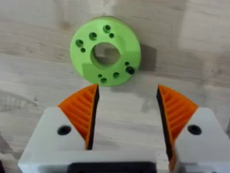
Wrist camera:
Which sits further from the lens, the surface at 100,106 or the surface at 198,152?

the surface at 100,106

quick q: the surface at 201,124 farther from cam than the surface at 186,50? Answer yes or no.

no

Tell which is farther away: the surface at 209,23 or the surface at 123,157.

the surface at 209,23

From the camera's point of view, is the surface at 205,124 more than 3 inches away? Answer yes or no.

yes

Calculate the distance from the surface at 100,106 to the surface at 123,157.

6.0 inches

